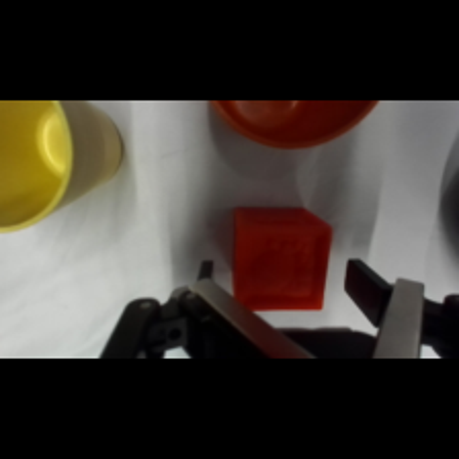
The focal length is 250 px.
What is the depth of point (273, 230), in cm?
14.6
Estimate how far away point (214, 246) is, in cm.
19.7
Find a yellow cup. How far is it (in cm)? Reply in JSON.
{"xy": [54, 154], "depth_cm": 17.4}
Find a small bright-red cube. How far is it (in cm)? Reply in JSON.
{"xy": [281, 257], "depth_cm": 15.1}
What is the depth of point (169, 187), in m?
0.183
